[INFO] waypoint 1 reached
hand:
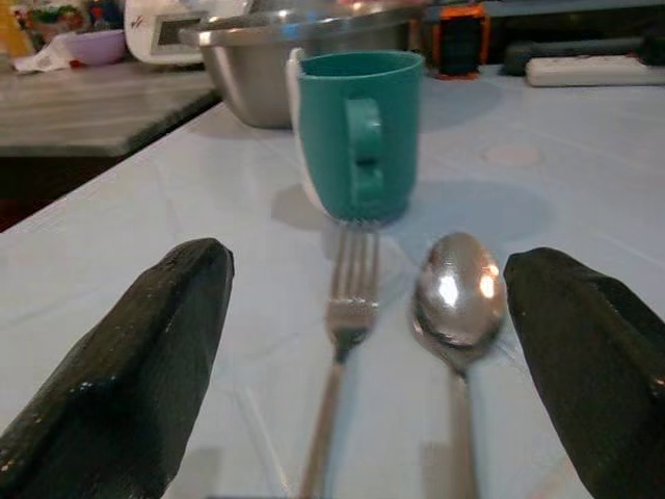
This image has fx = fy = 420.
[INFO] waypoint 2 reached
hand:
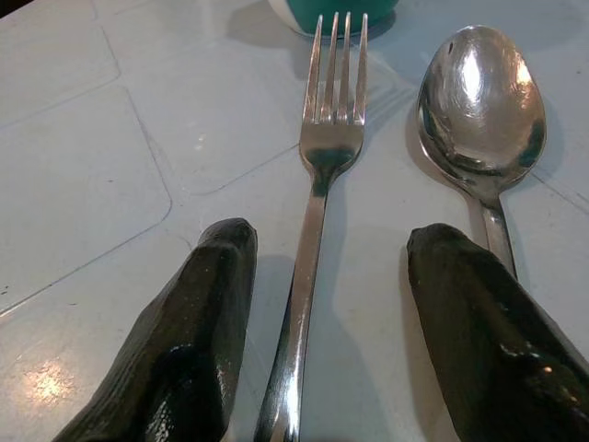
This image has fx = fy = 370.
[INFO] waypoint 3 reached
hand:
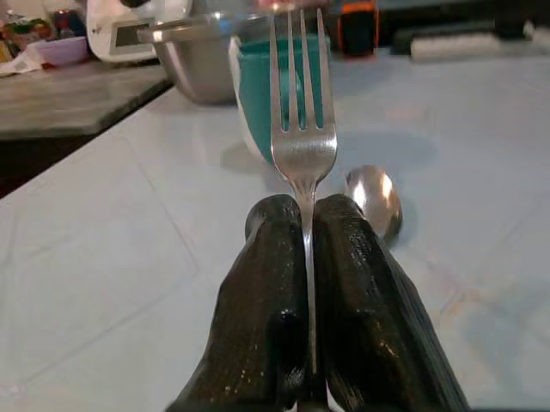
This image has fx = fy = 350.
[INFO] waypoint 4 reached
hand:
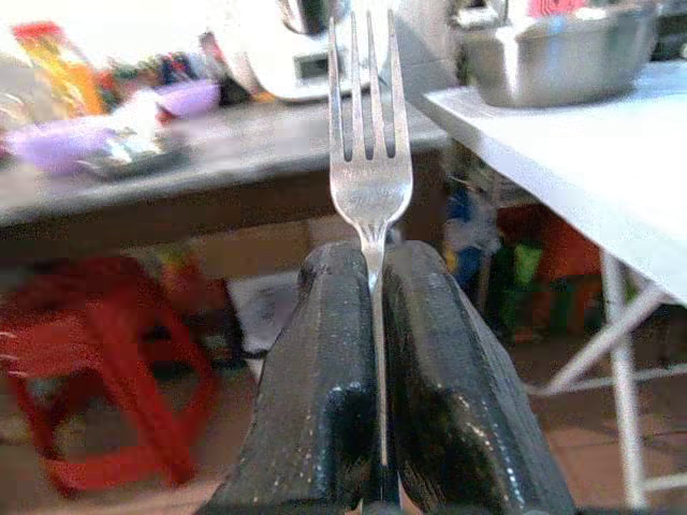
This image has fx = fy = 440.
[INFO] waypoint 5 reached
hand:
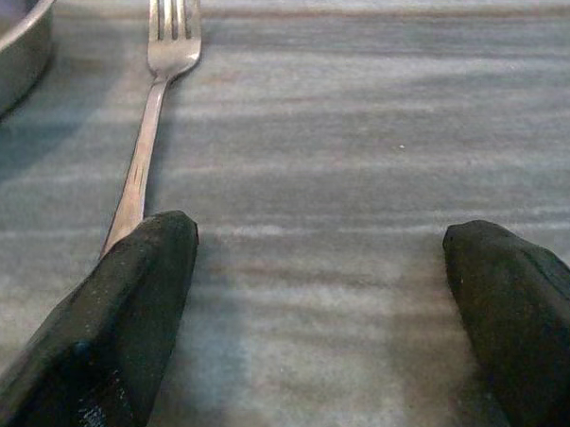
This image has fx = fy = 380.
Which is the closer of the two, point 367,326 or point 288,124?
point 367,326

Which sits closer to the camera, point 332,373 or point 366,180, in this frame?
point 332,373

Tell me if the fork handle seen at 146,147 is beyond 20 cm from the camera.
no

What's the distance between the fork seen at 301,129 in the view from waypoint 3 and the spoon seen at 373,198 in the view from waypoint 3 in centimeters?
10.7 cm

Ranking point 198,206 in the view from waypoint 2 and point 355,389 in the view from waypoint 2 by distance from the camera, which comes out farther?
point 198,206 in the view from waypoint 2

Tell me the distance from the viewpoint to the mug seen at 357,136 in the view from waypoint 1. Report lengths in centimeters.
21.4 cm

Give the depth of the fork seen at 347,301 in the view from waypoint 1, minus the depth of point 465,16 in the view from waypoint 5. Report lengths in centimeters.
4.7 cm

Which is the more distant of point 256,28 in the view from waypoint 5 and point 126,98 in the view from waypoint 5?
point 256,28 in the view from waypoint 5

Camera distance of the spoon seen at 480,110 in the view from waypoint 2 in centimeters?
11.8 cm

